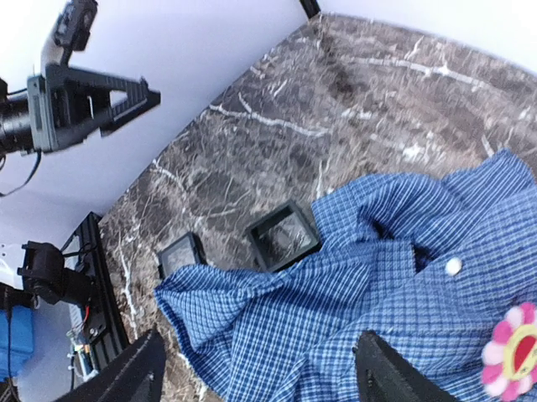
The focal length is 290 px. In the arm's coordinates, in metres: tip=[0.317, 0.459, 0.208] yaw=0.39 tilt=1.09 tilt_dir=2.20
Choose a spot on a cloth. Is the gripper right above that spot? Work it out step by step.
Cloth: pixel (265, 337)
Spot straight below the gripper: (329, 356)
Gap right in the picture: about -0.051 m
Gap up in the picture: about 0.019 m
Picture right, in the arm's axes = (cos(yaw), sin(yaw)) = (cos(0.39), sin(0.39)) = (0.925, 0.380)
Picture up, in the arm's axes = (-sin(yaw), cos(yaw)) = (-0.380, 0.925)
Move = gap right * picture right + gap up * picture up = -0.051 * (0.925, 0.380) + 0.019 * (-0.380, 0.925) = (-0.054, -0.002) m
Target = tip + move = (0.317, 0.459) + (-0.054, -0.002) = (0.263, 0.457) m
Length of the move = sqrt((-0.054)^2 + (-0.002)^2) = 0.054 m
Lined up (within 0.02 m)? 0.054 >= 0.02, so no
